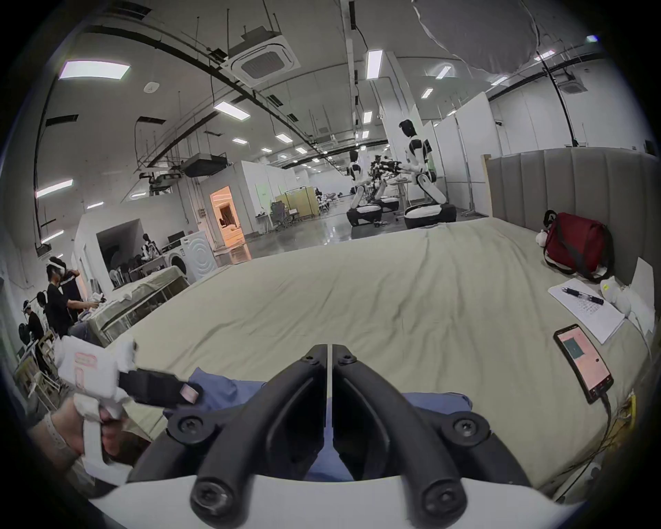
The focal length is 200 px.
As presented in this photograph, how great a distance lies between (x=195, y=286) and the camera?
3.559 feet

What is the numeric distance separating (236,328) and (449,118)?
3.961m

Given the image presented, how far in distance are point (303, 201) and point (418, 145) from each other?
19.638ft

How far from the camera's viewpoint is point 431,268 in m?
0.548

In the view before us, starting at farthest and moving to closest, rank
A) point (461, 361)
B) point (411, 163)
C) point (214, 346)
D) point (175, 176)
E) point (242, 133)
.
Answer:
point (242, 133) > point (175, 176) > point (411, 163) > point (214, 346) > point (461, 361)

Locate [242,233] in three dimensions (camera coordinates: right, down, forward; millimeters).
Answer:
(-3418, -1211, 7079)

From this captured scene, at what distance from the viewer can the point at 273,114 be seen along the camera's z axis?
4.339m

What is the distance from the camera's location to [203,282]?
1109mm

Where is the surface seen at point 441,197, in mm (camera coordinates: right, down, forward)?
(1450, -882, 2192)

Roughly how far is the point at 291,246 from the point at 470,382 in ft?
12.742

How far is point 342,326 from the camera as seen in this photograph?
0.408m

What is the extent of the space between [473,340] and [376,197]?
4.911 m

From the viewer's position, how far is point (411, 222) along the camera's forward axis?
234.7 centimetres

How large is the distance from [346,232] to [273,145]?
6.067 meters

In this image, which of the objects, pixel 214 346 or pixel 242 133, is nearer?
pixel 214 346

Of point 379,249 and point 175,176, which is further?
point 175,176

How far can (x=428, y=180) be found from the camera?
2.178 meters

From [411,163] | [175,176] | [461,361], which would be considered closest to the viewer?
[461,361]

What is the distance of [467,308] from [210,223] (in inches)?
342.23

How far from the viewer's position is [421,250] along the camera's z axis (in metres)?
0.702

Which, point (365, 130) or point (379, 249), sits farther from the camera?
point (365, 130)

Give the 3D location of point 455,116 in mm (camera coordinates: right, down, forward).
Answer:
(2010, -2391, 2106)

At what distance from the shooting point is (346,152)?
7055 mm
